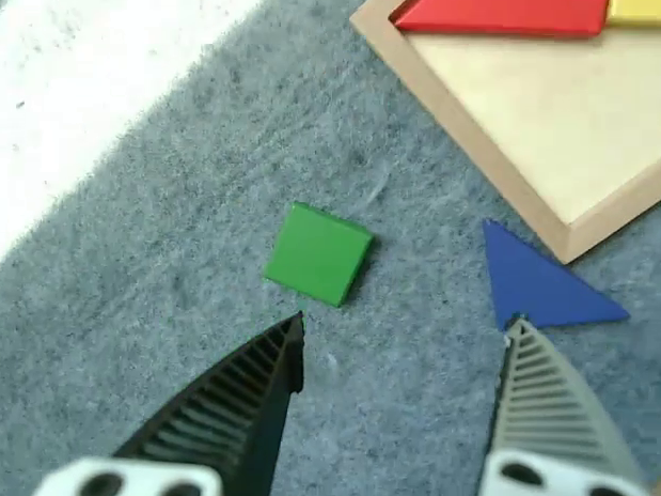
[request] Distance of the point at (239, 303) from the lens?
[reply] 21.9 cm.
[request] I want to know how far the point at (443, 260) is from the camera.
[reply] 19.7 cm.
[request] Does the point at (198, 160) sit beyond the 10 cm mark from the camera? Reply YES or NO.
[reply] YES.
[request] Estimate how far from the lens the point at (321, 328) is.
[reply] 21.5 cm.
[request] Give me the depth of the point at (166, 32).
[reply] 19.4 cm.
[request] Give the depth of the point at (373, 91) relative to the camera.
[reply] 18.5 cm.
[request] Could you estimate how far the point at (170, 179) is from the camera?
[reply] 20.9 cm.
